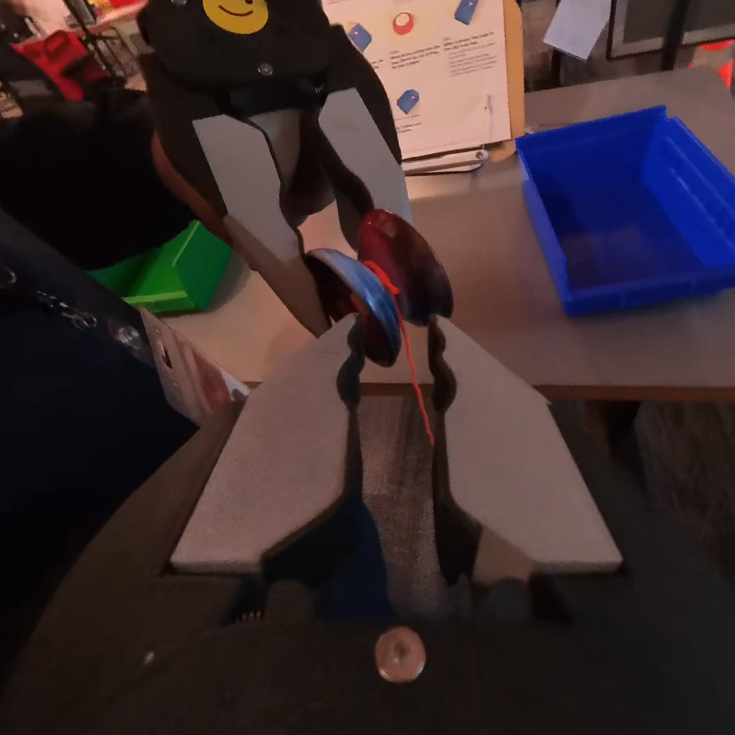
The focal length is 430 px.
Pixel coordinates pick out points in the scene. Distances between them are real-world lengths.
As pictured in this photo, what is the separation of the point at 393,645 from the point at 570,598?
26 mm

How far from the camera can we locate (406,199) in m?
0.184

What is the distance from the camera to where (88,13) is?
7.018 ft

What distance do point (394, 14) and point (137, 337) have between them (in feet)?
2.349

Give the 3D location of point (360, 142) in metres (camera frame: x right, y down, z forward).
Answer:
(-0.002, -0.098, 0.185)

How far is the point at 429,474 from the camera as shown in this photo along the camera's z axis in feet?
4.147

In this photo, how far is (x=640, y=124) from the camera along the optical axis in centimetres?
58.7

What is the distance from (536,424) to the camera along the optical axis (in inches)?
3.43

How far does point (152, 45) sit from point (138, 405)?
0.153 meters

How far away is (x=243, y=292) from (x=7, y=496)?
0.609 m

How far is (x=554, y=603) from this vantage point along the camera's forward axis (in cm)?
6.0

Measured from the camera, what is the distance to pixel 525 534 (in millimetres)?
66

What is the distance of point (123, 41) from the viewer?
5086 millimetres

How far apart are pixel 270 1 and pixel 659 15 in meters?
1.036

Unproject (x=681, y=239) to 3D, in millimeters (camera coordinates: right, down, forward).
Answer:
(435, -177, 554)

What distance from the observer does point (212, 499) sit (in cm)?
7.5

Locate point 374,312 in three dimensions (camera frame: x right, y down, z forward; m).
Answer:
(0.003, -0.018, 0.142)
